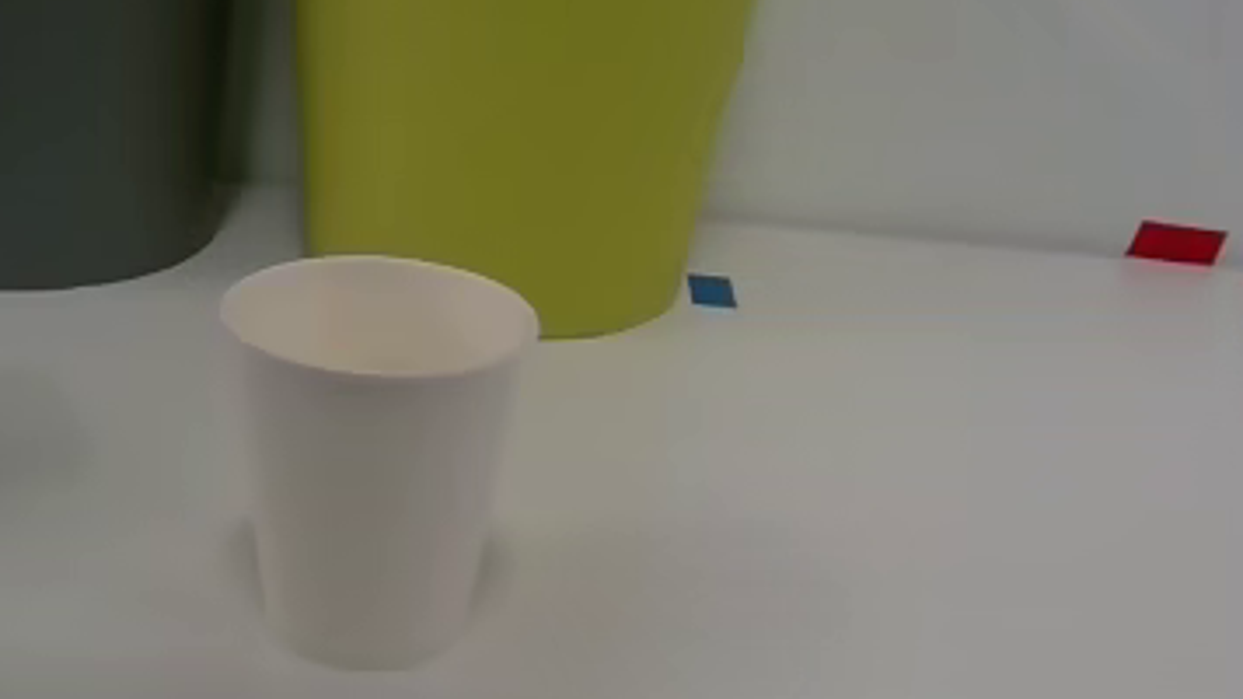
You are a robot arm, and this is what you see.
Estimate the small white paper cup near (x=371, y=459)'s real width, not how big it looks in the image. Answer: 5.7 centimeters
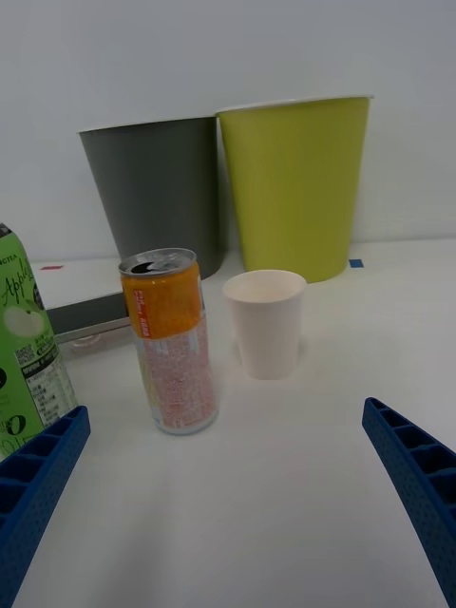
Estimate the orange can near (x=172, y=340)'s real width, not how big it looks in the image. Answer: 4.9 centimeters
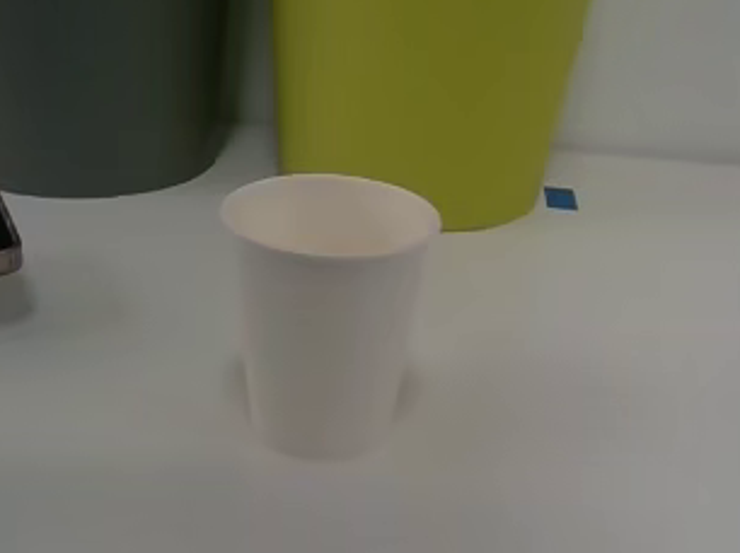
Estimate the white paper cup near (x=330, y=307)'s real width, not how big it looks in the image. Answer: 5.7 centimeters
